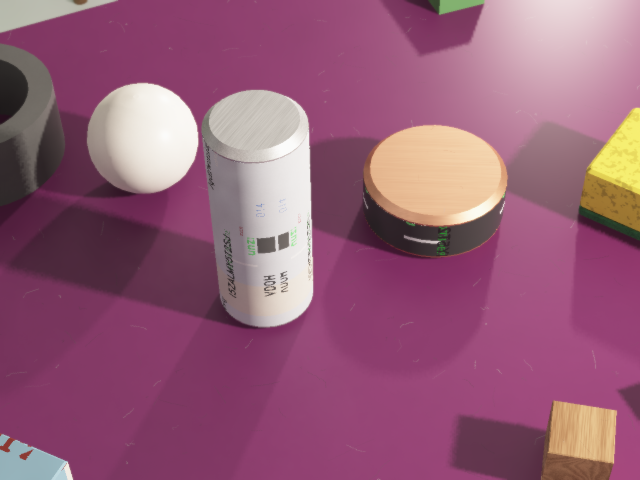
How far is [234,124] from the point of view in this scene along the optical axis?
0.60 meters

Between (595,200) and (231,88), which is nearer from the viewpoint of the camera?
(595,200)

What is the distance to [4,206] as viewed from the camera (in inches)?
29.61

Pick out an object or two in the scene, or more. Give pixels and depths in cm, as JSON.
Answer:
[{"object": "can", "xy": [260, 205], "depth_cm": 60.8}, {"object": "ball", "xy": [142, 138], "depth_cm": 71.0}]

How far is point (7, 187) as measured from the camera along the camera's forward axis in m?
0.74

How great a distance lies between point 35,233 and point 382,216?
21.0 centimetres

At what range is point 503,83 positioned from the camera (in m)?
0.83

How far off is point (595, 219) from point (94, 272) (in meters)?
0.30

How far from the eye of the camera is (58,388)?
657mm

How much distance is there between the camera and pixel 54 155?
0.77m

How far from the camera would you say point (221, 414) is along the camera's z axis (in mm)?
644

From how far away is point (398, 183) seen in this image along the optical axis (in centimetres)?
71.1

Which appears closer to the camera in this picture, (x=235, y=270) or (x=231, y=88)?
(x=235, y=270)

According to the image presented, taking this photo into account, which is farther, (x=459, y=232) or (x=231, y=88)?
(x=231, y=88)

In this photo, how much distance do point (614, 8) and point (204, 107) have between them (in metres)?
0.31

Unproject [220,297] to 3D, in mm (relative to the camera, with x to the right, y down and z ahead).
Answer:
(-56, 33, 691)

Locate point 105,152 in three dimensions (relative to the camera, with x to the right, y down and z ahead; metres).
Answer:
(-0.126, -0.051, 0.717)

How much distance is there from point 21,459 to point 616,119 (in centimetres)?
48.0
